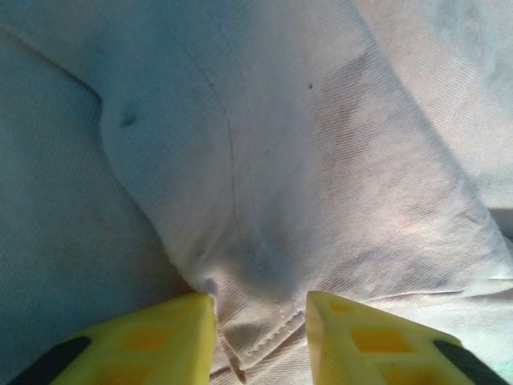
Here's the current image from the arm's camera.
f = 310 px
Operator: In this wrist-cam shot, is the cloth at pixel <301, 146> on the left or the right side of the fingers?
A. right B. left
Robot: A
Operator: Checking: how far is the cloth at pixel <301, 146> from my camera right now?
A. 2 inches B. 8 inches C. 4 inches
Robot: C
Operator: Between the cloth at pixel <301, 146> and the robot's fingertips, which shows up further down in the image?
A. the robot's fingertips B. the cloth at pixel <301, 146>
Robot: A
